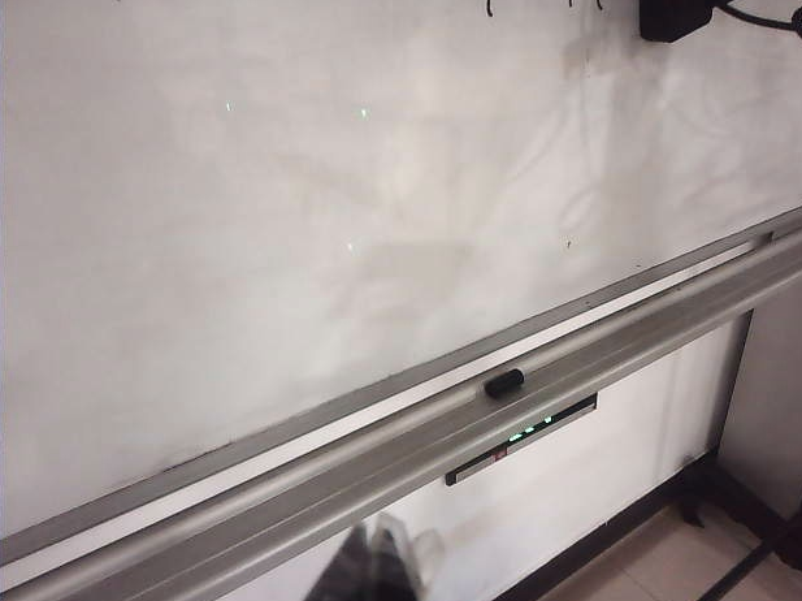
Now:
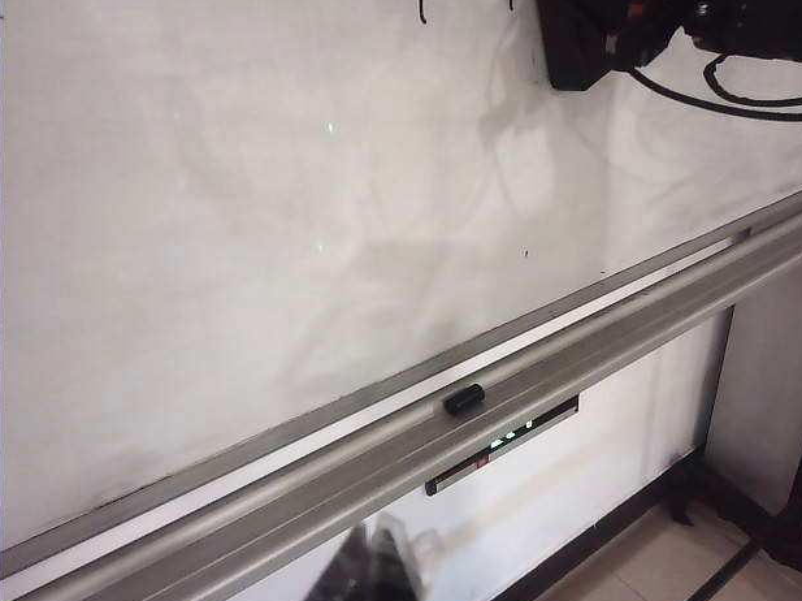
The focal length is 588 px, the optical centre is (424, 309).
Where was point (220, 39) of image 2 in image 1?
[170, 42]
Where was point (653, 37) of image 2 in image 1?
moved
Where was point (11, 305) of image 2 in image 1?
out of view
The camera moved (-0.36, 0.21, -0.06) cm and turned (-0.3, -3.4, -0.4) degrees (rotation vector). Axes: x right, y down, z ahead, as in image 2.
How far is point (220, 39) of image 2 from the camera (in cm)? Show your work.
Match in image 1: (170, 42)
Lens distortion: small
Corrected for the turn = (170, 42) rotated by (0.3, 3.4, 0.4) degrees = (212, 43)
Disparity in x = 212 − 220 = -8 px, too small to triangulate
Depth by eye ≈ 29.1 cm
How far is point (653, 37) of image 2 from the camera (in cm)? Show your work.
Match in image 1: it moved, so can't triangulate
Depth by eye ≈ 31.8 cm
